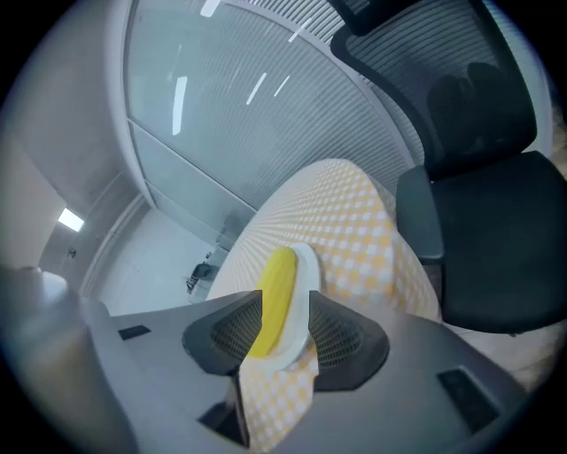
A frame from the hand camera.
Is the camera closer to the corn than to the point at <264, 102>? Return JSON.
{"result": true}

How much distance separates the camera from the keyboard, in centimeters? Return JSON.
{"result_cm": null}

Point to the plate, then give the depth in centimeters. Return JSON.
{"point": [306, 266], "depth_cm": 18}

